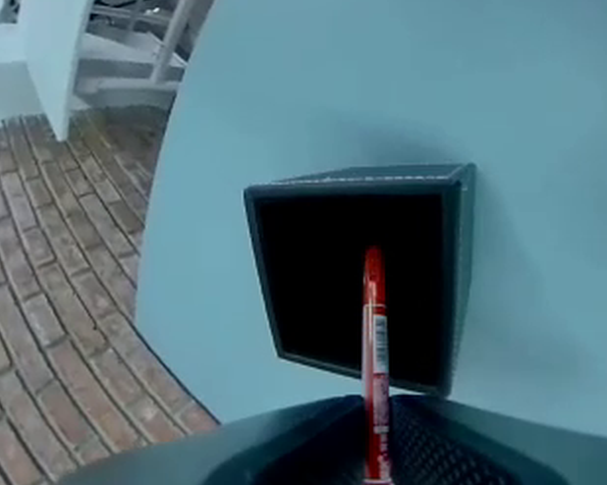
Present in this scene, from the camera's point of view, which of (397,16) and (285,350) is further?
(397,16)

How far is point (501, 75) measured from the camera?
124mm

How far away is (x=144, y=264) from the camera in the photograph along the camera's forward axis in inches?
16.60

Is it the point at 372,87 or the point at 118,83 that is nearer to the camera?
the point at 372,87

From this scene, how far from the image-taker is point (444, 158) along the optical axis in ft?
0.510

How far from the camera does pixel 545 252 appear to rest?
135mm

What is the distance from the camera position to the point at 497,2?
11.2 cm

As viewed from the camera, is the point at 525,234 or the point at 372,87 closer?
the point at 525,234

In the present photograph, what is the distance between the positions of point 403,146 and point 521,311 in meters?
0.128

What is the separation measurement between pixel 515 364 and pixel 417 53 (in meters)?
0.212

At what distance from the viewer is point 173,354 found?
471mm

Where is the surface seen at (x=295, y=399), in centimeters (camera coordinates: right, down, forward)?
(-1.3, 17.6, 31.5)

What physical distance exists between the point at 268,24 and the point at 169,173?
186mm

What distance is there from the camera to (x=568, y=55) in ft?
0.328

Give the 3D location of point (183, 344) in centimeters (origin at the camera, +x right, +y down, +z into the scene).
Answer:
(-18.2, 15.0, 43.1)

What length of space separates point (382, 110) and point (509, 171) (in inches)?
3.31

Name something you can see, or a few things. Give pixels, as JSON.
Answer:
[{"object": "red marker", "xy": [372, 323]}]

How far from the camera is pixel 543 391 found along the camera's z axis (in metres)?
0.155
